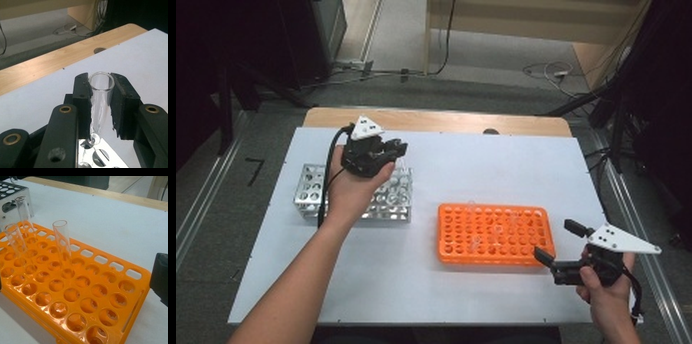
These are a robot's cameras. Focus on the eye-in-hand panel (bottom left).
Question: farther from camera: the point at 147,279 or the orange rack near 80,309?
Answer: That would be the point at 147,279.

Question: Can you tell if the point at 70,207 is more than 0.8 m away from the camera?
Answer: no

